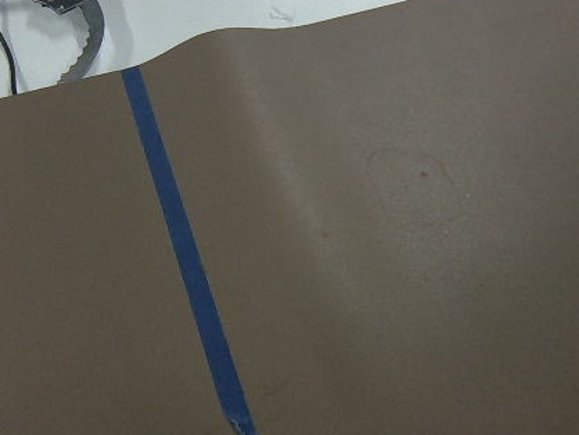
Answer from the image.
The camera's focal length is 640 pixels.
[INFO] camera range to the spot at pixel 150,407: 25.8 centimetres
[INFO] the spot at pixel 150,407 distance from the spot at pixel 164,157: 12.4 centimetres
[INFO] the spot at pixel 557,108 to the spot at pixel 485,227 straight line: 8.8 centimetres
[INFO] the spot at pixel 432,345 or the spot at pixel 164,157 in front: the spot at pixel 432,345
